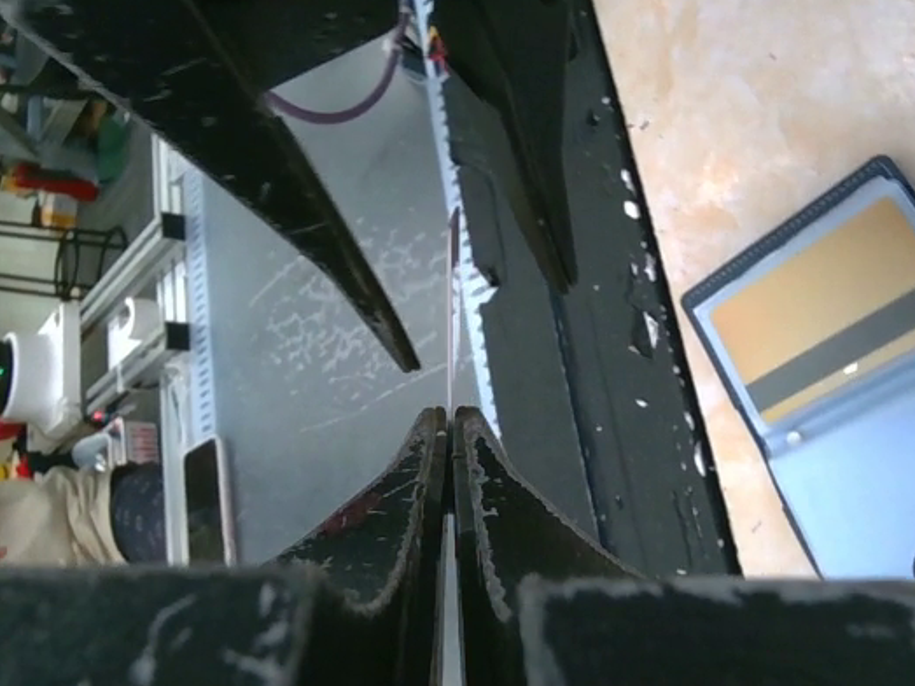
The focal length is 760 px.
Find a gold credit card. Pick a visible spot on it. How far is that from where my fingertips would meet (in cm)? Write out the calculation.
Where the fingertips would meet: at (452, 423), depth ≈ 14.9 cm
Gold credit card: at (856, 300), depth ≈ 28.5 cm
Ahead = object depth − fingertip depth = 28.5 − 14.9 = 13.6 cm
Right of the fingertips ≈ 14.9 cm
Down from the fingertips ≈ -2.7 cm
Total distance = √(ahead² + right² + down²) = √(13.6² + 14.9² + (-2.7)²) = 20.4 cm
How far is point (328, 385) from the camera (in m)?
0.552
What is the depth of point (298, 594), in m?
0.033
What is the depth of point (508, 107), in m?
0.153
